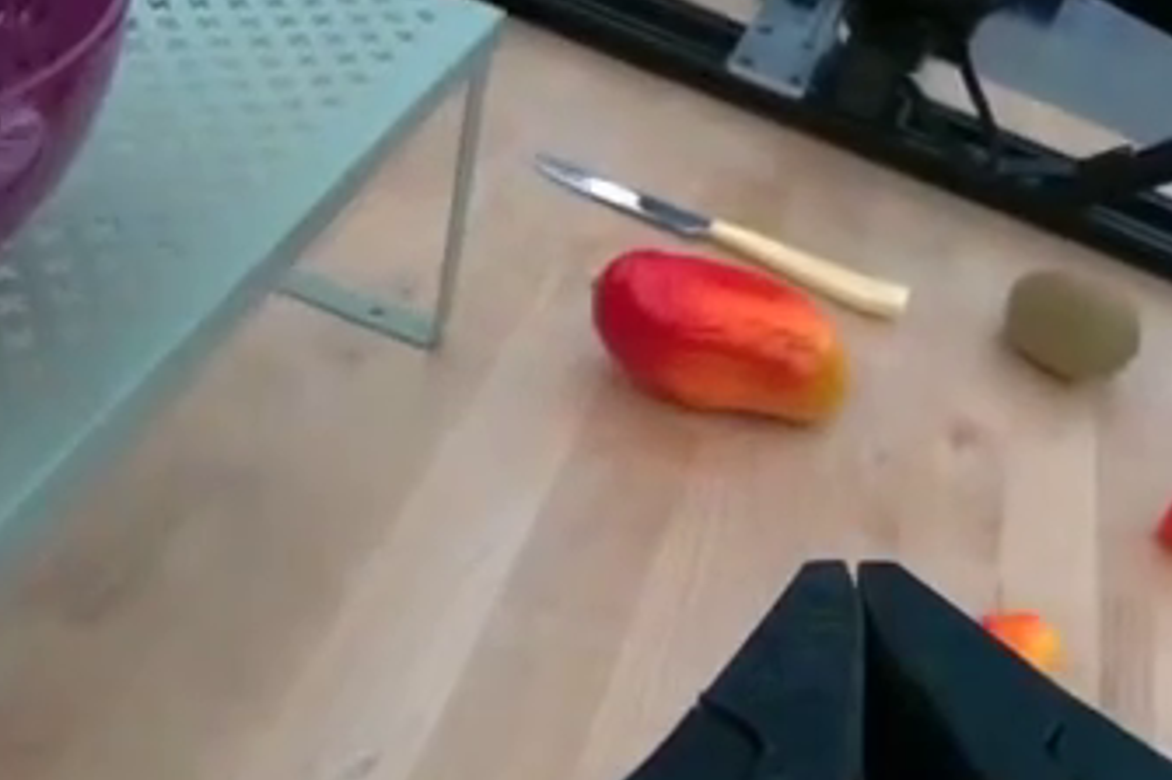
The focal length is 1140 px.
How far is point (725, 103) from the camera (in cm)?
70.5
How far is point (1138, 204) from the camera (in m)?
0.744
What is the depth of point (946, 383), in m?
0.573
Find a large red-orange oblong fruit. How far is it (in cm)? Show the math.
Location: (718, 337)
Endpoints: (597, 316), (846, 357)
Size in the image = sqrt((846 - 597)^2 + (357 - 316)^2) = 252 px
Actual size ≈ 10.8 cm
Depth = focal length * actual size / size in the image = 1140 * 10.8 / 252 = 48.9 cm
